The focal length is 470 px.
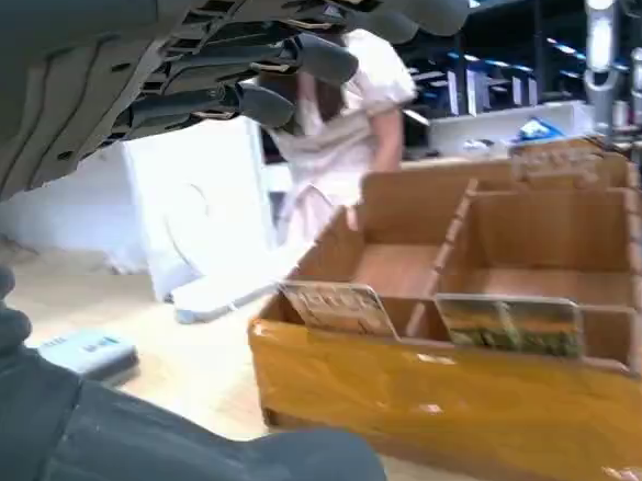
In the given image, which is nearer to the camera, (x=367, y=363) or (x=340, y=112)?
(x=367, y=363)

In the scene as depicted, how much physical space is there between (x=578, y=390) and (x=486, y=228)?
0.143 m

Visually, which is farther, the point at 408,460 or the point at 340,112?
the point at 340,112

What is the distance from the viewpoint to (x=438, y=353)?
218mm

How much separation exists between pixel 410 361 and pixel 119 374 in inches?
10.47

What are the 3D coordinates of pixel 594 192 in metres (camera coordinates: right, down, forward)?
(0.161, -0.028, 0.267)

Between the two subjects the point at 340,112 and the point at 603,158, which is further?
the point at 340,112

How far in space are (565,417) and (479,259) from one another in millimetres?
139

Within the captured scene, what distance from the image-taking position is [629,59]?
1.592 meters

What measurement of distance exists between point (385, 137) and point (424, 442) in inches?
31.50

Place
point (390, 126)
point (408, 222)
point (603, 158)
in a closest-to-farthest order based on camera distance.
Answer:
1. point (603, 158)
2. point (408, 222)
3. point (390, 126)

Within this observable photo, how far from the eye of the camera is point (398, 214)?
368mm

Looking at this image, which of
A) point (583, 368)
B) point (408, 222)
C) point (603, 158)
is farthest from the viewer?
point (408, 222)

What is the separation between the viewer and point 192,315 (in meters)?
0.497

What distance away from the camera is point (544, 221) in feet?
0.944

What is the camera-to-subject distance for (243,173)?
2.161 feet

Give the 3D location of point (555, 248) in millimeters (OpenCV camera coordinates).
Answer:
(149, 5, 289)

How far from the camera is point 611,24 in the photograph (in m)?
1.556

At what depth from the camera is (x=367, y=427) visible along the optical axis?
252 mm

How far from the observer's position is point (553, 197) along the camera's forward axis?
281 mm

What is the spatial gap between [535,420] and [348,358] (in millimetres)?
93

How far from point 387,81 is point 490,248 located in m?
0.697

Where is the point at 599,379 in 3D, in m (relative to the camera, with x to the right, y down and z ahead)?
(0.111, 0.056, 0.179)
